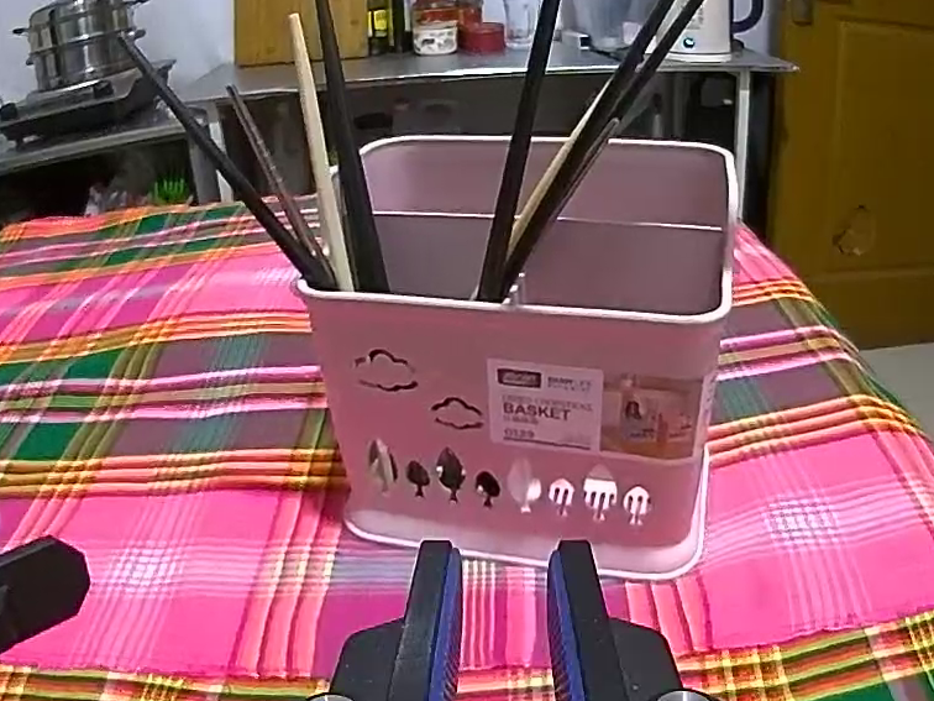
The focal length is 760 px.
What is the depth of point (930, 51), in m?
1.391
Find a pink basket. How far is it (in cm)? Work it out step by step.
Pixel: (540, 418)
Opposite edges: (311, 317), (715, 366)
Size in the image = √((715 - 311)² + (366 - 317)²) = 407 px
Real size ≈ 13.6 cm
Depth = focal length × real size / size in the image = 760 × 13.6 / 407 = 25.4 cm
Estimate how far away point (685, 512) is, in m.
0.267
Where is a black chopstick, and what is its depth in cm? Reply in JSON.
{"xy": [492, 289], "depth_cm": 24.9}
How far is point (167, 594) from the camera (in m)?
0.274
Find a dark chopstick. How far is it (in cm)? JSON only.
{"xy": [314, 267], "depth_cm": 26.2}
